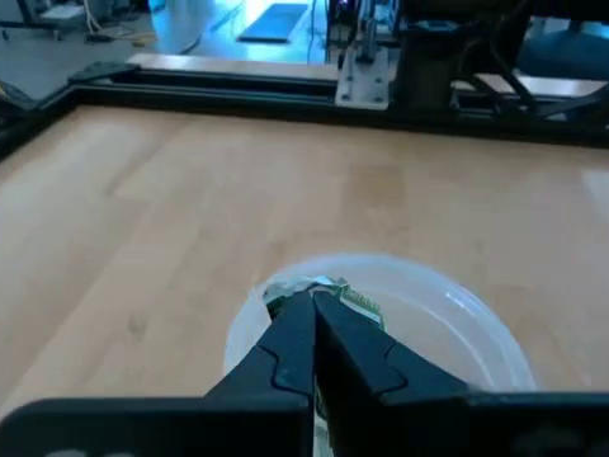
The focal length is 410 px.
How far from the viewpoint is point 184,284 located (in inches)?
9.32

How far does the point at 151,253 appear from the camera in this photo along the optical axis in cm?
25.7

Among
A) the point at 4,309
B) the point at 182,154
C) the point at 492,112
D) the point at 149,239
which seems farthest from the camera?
the point at 492,112

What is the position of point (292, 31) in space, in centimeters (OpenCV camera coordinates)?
(-11.5, -175.0, 365.2)

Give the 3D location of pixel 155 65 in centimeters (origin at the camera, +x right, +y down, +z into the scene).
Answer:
(-19.2, -20.9, 51.2)

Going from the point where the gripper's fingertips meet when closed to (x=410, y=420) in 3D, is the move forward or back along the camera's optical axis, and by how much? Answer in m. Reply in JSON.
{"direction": "back", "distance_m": 0.060}

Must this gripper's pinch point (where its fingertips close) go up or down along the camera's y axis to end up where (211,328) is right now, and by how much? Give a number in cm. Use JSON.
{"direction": "down", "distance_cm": 3.3}

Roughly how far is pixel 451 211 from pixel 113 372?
0.786ft

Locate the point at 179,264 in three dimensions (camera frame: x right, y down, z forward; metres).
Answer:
(-0.078, 0.022, 0.250)

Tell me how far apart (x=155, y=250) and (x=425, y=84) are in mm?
280

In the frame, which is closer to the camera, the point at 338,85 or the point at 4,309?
the point at 4,309

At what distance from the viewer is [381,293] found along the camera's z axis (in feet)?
0.625

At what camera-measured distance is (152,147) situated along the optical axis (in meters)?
0.361

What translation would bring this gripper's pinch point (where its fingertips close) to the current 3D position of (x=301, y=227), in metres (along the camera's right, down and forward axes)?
(-0.004, -0.021, 0.172)

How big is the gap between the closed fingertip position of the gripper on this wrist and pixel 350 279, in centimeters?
8.5

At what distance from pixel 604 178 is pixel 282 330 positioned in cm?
35.9

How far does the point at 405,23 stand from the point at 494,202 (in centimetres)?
17.3

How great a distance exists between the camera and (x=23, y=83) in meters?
2.653

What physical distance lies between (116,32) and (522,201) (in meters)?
4.268

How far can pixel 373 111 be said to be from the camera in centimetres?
38.7

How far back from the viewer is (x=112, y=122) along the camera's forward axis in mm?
401

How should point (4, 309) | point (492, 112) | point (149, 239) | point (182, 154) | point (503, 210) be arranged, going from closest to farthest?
1. point (4, 309)
2. point (149, 239)
3. point (503, 210)
4. point (182, 154)
5. point (492, 112)

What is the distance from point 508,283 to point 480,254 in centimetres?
2.6

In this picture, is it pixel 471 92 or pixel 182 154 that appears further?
pixel 471 92

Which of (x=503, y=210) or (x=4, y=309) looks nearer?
(x=4, y=309)

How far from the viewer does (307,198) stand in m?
0.309

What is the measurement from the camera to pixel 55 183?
31.4 centimetres
